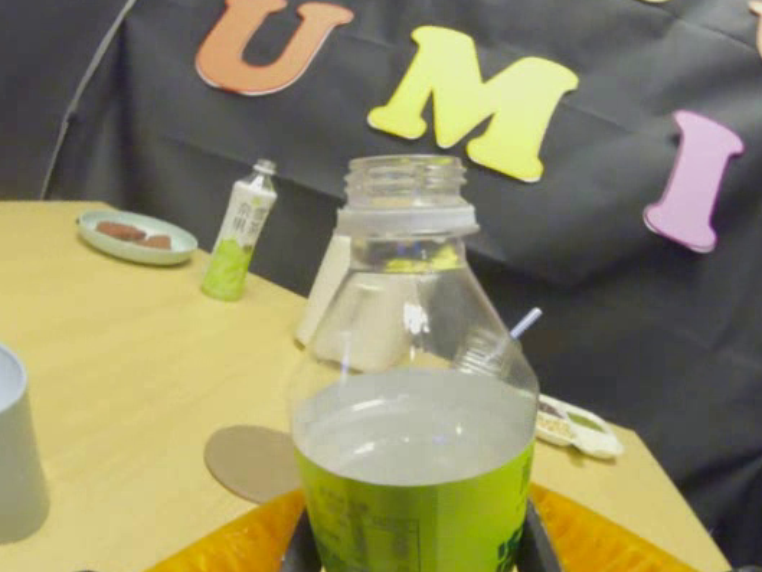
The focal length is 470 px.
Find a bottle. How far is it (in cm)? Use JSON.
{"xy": [412, 386], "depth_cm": 9.7}
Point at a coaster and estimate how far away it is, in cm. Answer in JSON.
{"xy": [245, 448], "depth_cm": 32.3}
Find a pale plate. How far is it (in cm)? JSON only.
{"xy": [162, 257], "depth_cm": 61.8}
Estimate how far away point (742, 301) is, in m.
0.723
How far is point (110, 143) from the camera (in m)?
0.814
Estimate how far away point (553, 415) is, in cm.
60.4
